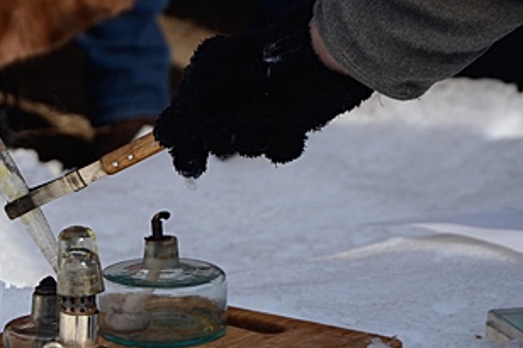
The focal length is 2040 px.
Check whether the width of the black glove at (253, 97) is under 0.043 metres.
Answer: No
